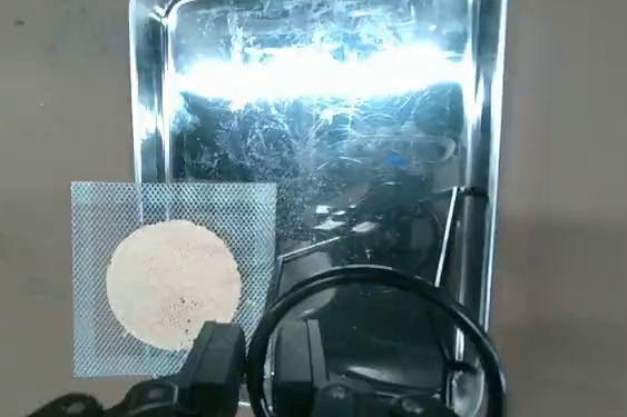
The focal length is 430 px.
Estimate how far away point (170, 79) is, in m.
0.27
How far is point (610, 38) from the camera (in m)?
0.21
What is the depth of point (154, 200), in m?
0.26
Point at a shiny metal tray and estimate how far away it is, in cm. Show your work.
Location: (331, 70)
Edge pixels: (133, 113), (499, 132)
Size in the image = √((499 − 133)² + (132 − 113)²) = 366 px
True size ≈ 20.4 cm
Depth = focal length × true size / size in the image = 430 × 20.4 / 366 = 24.0 cm
